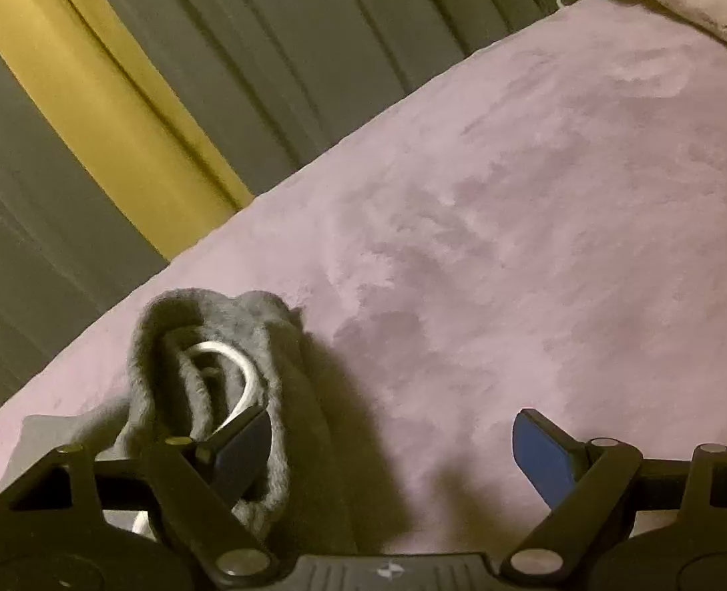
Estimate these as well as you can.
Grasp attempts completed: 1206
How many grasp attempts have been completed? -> 1206 grasp attempts
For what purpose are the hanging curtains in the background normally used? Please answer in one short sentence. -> Curtains are normally used to cover a window in order to block light and provide privacy.
please estimate depth for the blanket @ <584, 222>
Answer in cm. -> 28.3
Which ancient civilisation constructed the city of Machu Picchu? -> The Inca civilisation
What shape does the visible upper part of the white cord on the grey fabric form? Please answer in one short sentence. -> The upper part of the white cord forms a curved arc.
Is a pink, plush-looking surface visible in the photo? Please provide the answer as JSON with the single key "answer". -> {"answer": "yes"}
